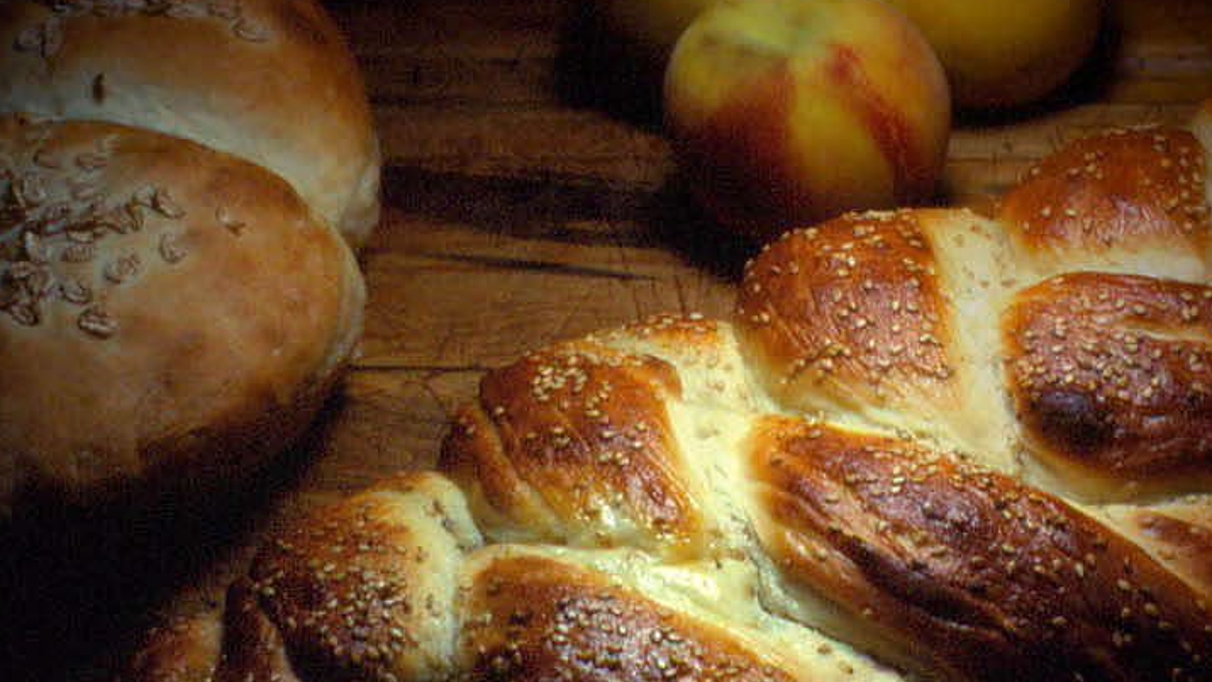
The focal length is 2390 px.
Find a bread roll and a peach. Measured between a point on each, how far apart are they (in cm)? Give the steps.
Bread roll: pixel (53, 316), depth ≈ 50.9 cm
Peach: pixel (804, 106), depth ≈ 53.9 cm
Gap across the image ≈ 16.9 cm
Depth gap = 53.9 - 50.9 = 3.0 cm
Distance = √(gap across the image² + depth gap²) = √(16.9² + 3.0²) = 17.2 cm
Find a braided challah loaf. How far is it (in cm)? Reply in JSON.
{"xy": [917, 523], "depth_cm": 47.4}
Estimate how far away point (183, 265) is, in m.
0.521
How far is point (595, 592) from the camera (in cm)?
46.6
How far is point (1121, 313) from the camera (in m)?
0.503
